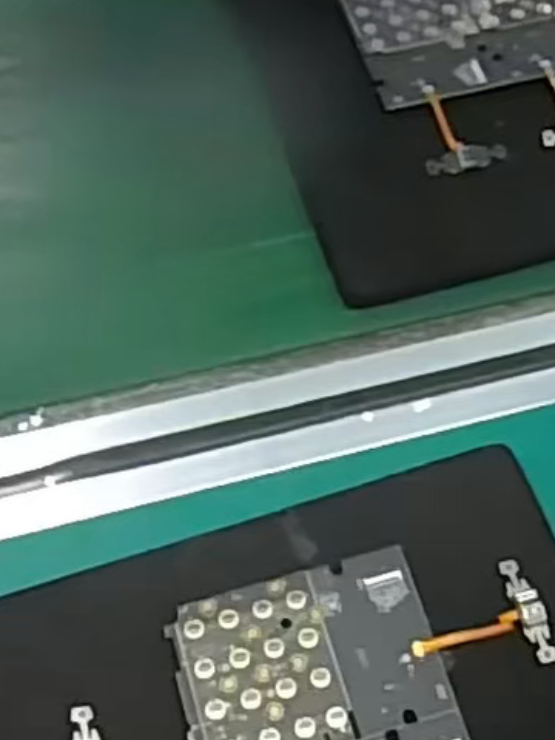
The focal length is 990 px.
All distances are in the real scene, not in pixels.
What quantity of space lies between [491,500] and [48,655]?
0.154 meters

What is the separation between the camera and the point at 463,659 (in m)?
0.302

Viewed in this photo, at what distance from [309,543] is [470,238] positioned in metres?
0.160

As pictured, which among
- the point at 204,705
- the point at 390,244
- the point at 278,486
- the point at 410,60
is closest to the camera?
the point at 204,705

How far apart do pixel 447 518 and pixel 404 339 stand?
9.3 cm

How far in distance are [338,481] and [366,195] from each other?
0.446 feet

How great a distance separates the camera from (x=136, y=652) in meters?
0.304

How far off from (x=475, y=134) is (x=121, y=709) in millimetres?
278

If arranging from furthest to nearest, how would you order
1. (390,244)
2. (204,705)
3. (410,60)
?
(410,60) → (390,244) → (204,705)

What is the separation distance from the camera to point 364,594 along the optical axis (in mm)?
310

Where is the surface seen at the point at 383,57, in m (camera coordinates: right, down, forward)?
(0.048, -0.137, 0.452)

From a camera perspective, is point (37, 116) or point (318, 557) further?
point (37, 116)

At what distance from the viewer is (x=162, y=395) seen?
1.264ft

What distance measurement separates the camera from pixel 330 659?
0.299m

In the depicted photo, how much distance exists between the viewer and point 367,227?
16.33 inches

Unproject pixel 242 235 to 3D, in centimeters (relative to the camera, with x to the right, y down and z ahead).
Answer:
(-1.4, -5.5, 42.4)

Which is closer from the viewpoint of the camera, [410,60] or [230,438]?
[230,438]

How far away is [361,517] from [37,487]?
12.0cm

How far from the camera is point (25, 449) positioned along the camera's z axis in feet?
1.220

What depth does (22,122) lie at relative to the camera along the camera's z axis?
45.6 centimetres

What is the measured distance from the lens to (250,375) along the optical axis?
387 mm

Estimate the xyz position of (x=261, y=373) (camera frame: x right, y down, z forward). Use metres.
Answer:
(-0.006, 0.002, 0.387)

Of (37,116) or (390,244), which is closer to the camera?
(390,244)
